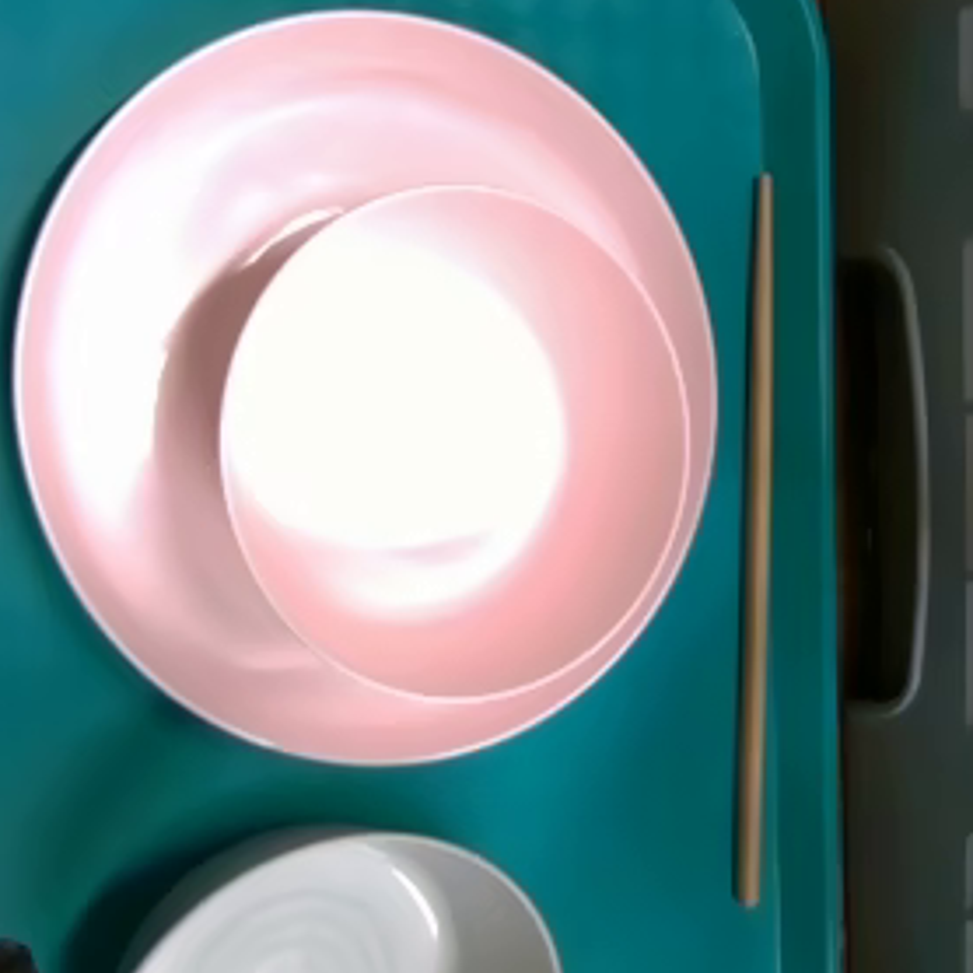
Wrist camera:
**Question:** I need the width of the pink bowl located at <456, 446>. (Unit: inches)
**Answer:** about 4.6 in

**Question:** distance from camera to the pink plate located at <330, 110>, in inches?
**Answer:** about 11.0 in

